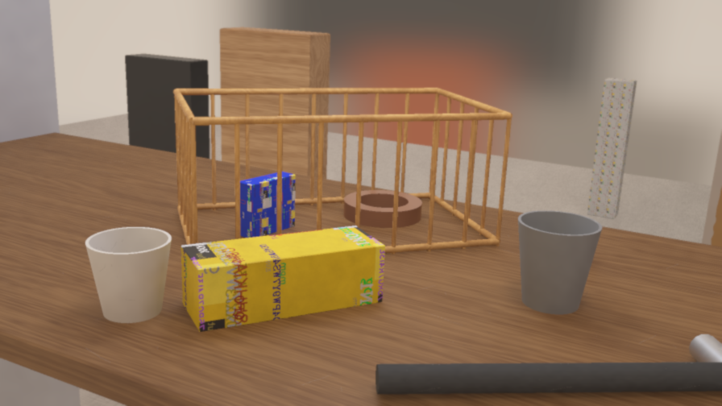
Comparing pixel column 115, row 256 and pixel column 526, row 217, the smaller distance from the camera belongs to pixel column 115, row 256.
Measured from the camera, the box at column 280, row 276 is 73.9 centimeters away.
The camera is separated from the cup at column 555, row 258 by 76.4 centimeters.
